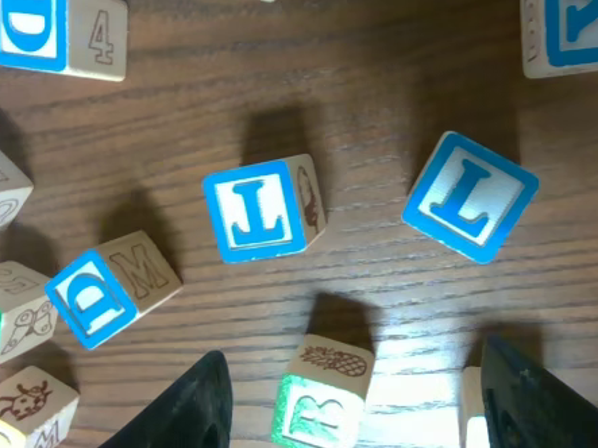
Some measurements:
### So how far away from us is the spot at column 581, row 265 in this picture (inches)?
5.7 in

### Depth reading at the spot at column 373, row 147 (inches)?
6.2 in

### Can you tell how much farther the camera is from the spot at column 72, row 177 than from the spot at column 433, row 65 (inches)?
2.0 in

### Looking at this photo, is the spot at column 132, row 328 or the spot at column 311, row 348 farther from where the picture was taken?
the spot at column 132, row 328

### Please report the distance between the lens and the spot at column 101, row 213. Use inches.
7.8 in

